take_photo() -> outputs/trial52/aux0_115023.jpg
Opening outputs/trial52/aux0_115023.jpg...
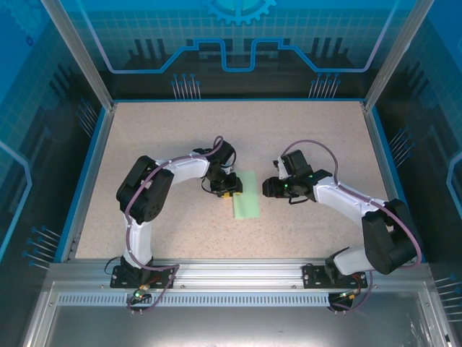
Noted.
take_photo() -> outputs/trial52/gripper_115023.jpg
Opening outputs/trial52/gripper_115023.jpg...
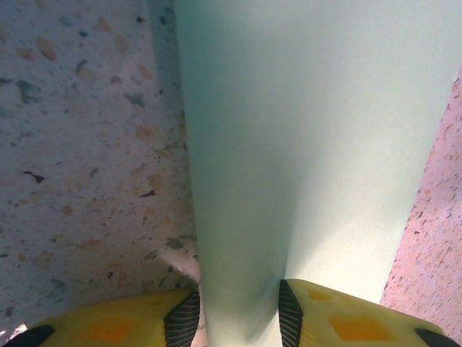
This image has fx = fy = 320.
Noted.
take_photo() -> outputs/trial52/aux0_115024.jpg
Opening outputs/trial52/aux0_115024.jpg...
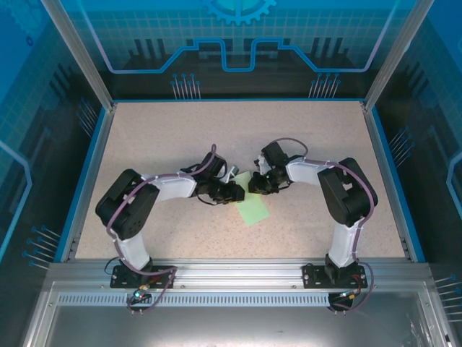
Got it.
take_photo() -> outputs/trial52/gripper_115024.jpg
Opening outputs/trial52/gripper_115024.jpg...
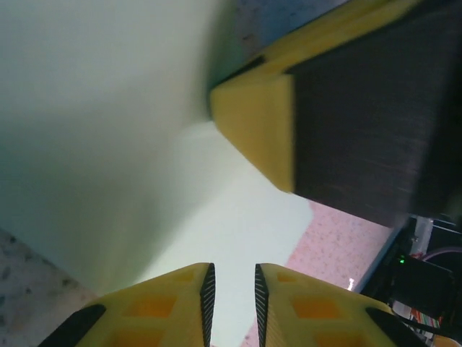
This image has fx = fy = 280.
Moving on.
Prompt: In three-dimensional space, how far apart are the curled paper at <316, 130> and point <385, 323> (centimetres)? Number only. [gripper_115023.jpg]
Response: 4.5

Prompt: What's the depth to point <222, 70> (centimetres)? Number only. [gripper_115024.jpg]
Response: 10.3

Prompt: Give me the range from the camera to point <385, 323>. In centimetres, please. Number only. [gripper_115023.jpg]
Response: 6.3

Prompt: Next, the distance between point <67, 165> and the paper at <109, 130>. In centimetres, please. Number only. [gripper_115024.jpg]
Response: 1.4

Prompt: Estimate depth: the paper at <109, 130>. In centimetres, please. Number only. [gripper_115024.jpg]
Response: 7.9

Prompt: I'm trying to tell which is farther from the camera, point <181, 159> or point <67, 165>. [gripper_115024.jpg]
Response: point <181, 159>

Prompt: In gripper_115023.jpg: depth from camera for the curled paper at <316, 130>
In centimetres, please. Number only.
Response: 7.9

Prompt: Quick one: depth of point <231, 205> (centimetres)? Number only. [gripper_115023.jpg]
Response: 7.6

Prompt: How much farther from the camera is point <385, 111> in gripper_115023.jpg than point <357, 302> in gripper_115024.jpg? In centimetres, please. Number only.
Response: 2.5

